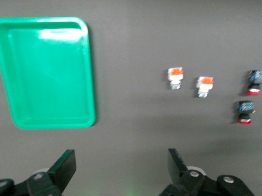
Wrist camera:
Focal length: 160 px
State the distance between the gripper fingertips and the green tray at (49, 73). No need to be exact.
Estimated at 44 cm.
